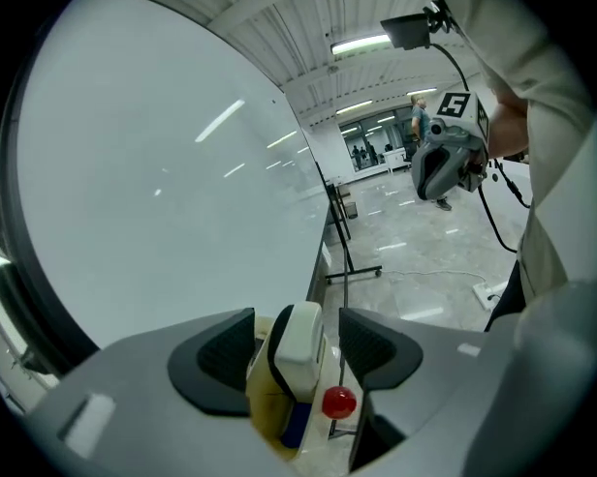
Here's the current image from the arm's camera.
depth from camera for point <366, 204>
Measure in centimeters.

About 297.5 cm

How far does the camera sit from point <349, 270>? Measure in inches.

About 59.4 in

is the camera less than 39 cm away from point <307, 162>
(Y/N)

N

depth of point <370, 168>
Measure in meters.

About 4.436 m

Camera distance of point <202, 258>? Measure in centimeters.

About 14.2 cm

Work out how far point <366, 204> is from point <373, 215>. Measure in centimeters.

About 58.7 cm

